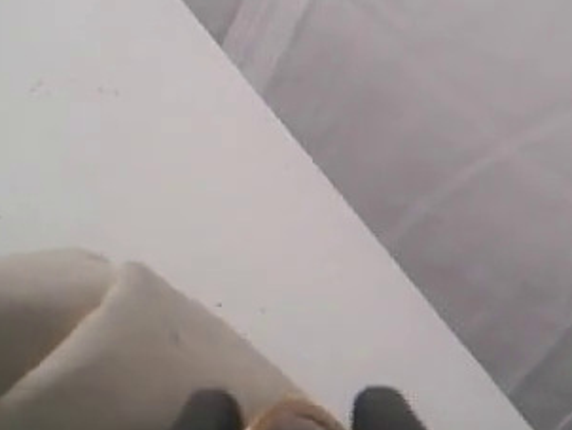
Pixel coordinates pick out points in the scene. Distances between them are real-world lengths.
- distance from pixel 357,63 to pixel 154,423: 55.8 centimeters.
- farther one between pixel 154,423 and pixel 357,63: Pixel 357,63.
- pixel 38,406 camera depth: 12.8 centimeters.
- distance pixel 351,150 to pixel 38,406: 56.7 centimeters.
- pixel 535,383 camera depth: 59.4 centimeters.
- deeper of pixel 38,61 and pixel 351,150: Pixel 351,150.
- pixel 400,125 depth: 64.7 centimeters.
